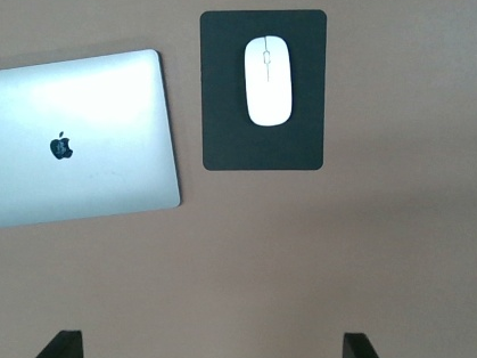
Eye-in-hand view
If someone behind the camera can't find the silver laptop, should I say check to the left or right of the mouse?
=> Left.
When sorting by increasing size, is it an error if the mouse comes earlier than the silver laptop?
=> No.
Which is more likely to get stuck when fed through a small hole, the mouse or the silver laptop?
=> The silver laptop.
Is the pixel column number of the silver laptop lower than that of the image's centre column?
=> Yes.
